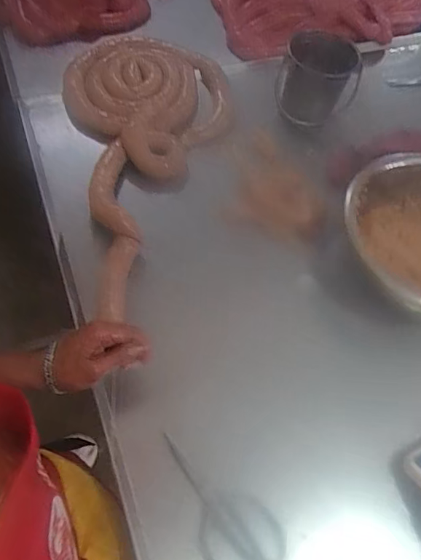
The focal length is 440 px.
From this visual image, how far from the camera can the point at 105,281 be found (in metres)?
0.668

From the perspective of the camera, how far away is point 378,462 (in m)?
0.602

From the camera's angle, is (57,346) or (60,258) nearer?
(57,346)

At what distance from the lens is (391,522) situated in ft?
1.882

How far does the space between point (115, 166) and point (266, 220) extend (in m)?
0.271

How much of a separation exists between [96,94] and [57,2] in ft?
0.925

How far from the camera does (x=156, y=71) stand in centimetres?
86.8

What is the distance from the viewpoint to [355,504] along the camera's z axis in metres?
0.582

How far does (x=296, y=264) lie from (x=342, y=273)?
7.5 centimetres

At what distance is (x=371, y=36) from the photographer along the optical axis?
102.7 cm

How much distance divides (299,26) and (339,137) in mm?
291

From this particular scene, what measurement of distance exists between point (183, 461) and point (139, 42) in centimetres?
82.1

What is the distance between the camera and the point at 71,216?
726 mm

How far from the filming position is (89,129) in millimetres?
818

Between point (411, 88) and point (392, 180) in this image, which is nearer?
point (392, 180)

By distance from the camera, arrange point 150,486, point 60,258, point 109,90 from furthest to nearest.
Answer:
point 109,90 > point 60,258 > point 150,486

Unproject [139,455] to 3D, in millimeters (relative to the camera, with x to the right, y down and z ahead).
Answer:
(-93, 230, 578)

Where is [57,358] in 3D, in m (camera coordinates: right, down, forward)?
(-0.170, 0.087, 0.492)

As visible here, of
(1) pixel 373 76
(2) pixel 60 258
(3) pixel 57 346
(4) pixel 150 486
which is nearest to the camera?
(3) pixel 57 346

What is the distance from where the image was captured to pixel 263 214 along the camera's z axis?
2.475 feet

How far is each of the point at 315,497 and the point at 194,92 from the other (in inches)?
29.16

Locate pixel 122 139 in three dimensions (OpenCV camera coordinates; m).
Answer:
(-0.160, -0.255, 0.801)

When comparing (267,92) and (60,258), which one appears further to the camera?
(267,92)
